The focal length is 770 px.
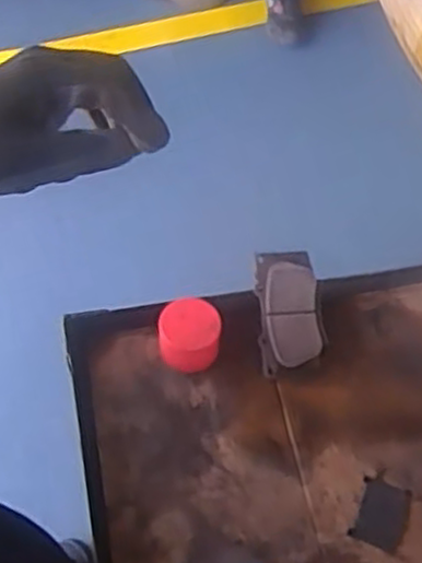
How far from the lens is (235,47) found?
238.9 centimetres

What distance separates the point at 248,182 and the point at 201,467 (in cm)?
139.2

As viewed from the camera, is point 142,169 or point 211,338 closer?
point 211,338

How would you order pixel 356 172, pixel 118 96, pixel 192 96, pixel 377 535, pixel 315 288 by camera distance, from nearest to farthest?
pixel 118 96 → pixel 377 535 → pixel 315 288 → pixel 356 172 → pixel 192 96

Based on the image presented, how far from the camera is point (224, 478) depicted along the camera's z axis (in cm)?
76.6

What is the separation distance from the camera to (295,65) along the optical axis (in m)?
2.307

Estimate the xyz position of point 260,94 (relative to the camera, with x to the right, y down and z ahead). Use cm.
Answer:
(14.4, -54.4, 224.9)

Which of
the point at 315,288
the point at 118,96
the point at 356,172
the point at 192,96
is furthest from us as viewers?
the point at 192,96

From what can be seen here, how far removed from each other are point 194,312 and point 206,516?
0.204 m

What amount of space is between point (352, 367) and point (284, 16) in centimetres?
181.1

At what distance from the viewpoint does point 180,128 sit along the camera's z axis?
2.170 metres

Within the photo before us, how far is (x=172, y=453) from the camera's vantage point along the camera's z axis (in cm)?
77.3

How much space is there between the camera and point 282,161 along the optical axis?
209.2 cm

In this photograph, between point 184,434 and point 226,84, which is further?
point 226,84

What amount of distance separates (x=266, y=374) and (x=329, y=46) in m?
1.723

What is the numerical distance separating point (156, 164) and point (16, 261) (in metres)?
0.463

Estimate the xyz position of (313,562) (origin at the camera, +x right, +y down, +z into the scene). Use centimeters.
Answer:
(9.5, 26.3, 73.0)

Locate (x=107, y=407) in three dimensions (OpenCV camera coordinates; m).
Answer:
(-0.106, 0.129, 0.789)

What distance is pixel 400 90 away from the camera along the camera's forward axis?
2.128 m

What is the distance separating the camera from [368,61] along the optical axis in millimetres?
2223

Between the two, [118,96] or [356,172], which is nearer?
[118,96]

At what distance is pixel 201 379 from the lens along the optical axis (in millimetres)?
821

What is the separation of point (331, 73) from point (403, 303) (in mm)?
1492
